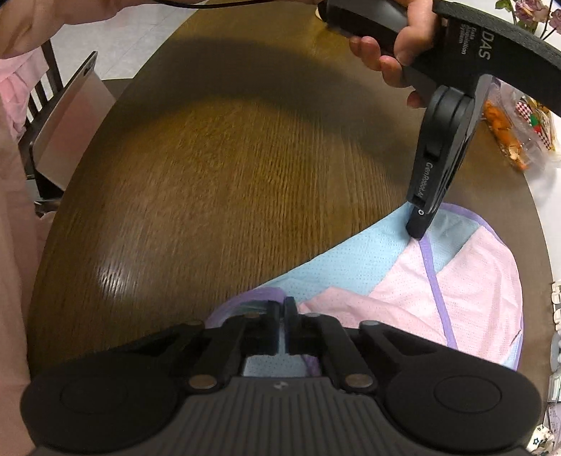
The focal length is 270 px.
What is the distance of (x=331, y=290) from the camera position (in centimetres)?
18.0

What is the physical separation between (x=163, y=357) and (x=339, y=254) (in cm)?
15.4

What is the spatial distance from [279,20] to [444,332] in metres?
0.50

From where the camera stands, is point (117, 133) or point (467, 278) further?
point (467, 278)

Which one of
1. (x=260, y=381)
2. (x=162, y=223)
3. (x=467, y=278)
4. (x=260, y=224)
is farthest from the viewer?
(x=467, y=278)

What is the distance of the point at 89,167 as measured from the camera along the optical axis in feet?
0.57

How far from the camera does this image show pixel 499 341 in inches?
8.51

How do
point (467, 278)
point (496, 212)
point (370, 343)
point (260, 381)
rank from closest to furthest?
point (260, 381) < point (370, 343) < point (467, 278) < point (496, 212)

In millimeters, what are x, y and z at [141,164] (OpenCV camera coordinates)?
(-110, -51, 187)

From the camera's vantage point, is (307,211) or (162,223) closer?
(162,223)

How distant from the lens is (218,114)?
0.744 feet

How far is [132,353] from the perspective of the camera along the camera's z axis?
0.06 metres

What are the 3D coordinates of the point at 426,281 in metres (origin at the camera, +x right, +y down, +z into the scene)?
(0.133, 0.047, 0.214)

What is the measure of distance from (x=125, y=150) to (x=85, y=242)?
3.25 inches

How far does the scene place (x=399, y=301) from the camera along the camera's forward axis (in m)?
0.20

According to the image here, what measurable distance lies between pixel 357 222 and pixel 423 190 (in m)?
0.08

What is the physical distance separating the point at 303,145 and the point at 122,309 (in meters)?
0.20

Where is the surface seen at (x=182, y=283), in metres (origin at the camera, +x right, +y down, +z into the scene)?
(-0.064, 0.036, 0.162)

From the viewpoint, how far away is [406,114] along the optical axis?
12.81 inches

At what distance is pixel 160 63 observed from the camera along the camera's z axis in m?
0.24

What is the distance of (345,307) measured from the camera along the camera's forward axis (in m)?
0.18

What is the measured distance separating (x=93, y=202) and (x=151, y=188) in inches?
1.90

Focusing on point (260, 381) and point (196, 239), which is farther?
point (196, 239)
